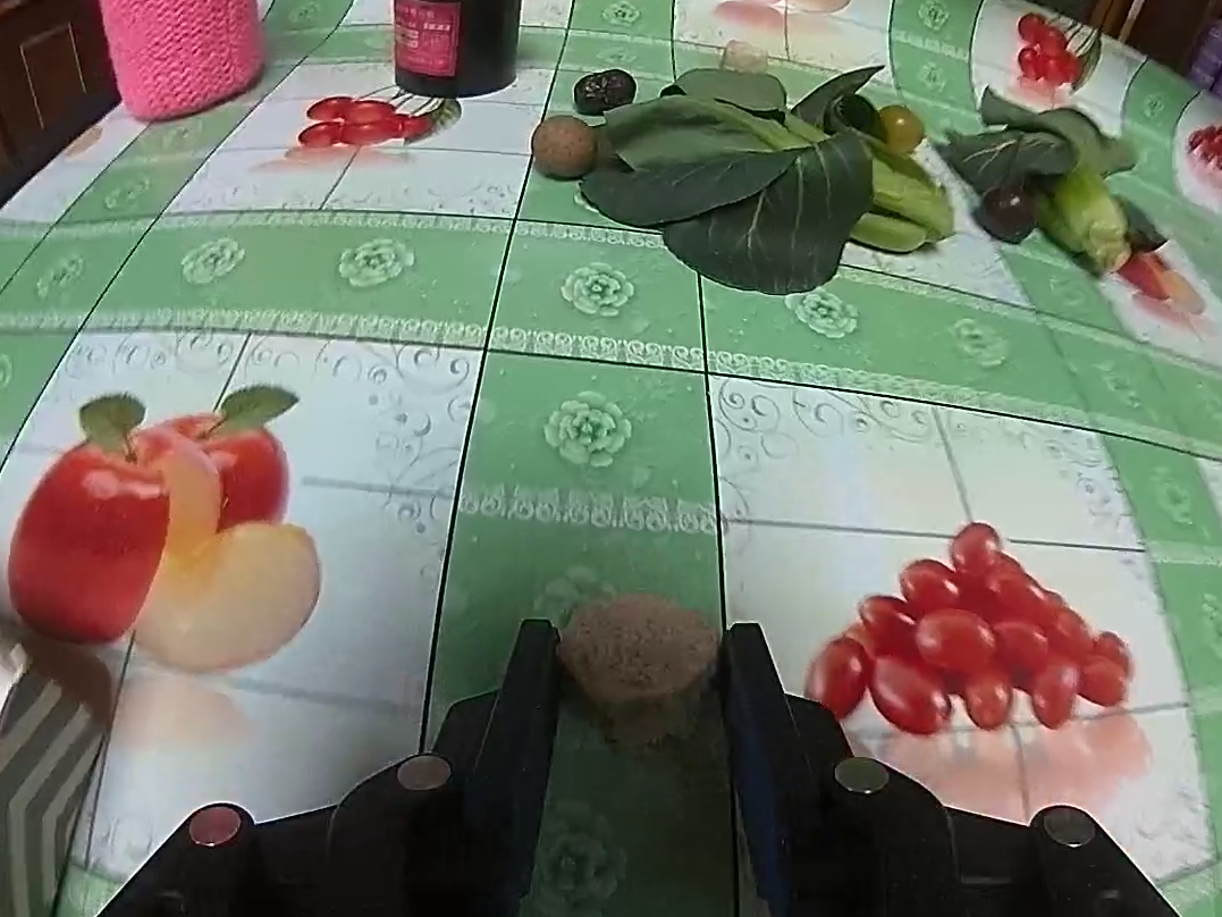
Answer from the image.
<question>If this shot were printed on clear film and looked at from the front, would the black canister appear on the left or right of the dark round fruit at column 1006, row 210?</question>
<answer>left</answer>
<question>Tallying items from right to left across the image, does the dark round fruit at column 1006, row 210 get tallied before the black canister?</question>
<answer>yes</answer>
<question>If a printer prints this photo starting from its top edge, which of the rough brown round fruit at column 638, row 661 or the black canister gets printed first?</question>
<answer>the black canister</answer>
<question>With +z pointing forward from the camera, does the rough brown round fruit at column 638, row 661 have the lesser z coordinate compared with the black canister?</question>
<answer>yes</answer>
